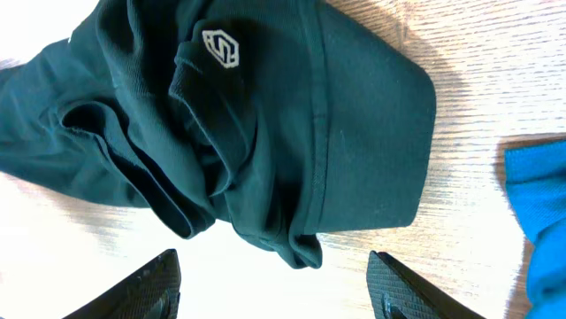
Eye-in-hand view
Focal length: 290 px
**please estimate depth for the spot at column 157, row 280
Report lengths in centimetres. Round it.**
The depth is 8 centimetres.

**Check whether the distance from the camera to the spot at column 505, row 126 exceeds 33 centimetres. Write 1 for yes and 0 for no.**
0

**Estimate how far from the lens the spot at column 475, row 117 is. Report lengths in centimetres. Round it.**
It's roughly 15 centimetres from the lens.

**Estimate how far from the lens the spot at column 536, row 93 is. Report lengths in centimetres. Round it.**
Its depth is about 14 centimetres.

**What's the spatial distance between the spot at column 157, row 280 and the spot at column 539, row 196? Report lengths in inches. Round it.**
I'd say 7 inches.

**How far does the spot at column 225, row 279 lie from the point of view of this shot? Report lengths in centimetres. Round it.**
It's about 29 centimetres away.

